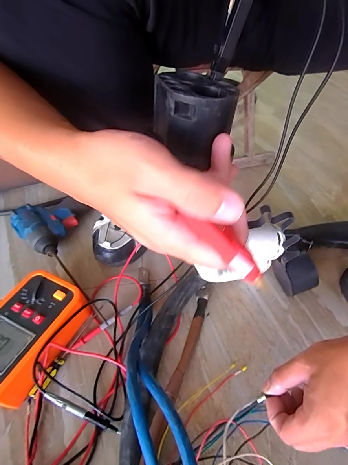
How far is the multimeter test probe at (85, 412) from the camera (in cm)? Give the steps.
Opposite edges: (43, 394), (119, 431)
Real size: about 10.6 cm
Size in pixels = sqrt((119 - 43)^2 + (431 - 394)^2) = 85 px
Focal length: about 260 px
Depth = focal length * real size / size in pixels = 260 * 10.6 / 85 = 32.4 cm
